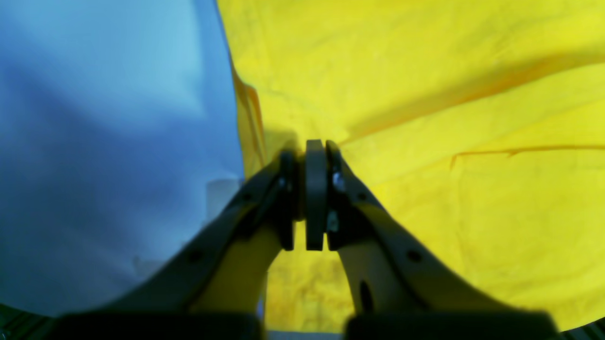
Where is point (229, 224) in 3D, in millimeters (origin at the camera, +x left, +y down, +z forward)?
(22, 15, 73)

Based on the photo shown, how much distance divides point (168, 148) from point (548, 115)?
0.24m

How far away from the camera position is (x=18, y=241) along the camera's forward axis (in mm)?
215

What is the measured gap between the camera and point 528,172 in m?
0.16

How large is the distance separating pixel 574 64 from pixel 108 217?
323 mm

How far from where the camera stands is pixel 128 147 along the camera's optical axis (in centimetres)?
18.2

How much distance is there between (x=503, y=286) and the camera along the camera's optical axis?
181mm

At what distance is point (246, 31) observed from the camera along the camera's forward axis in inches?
6.10

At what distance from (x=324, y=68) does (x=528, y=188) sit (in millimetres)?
151

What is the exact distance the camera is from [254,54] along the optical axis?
0.16 meters

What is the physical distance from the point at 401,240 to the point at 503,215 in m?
0.15

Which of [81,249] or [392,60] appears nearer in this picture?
[392,60]

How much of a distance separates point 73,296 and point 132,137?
16.0 cm

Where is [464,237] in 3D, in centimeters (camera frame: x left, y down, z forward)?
(-10.9, 4.5, 17.7)

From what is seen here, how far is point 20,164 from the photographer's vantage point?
0.20 meters

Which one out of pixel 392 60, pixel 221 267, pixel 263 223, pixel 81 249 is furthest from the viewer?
pixel 81 249

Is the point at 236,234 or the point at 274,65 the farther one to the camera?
the point at 274,65

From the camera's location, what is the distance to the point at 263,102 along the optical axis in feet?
0.53

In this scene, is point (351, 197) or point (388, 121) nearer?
point (351, 197)

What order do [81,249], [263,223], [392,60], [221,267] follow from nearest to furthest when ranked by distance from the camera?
1. [221,267]
2. [263,223]
3. [392,60]
4. [81,249]

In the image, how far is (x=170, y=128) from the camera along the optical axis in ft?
0.57

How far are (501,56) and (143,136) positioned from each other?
229 millimetres

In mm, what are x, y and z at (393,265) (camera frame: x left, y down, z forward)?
(-20, 22, 61)
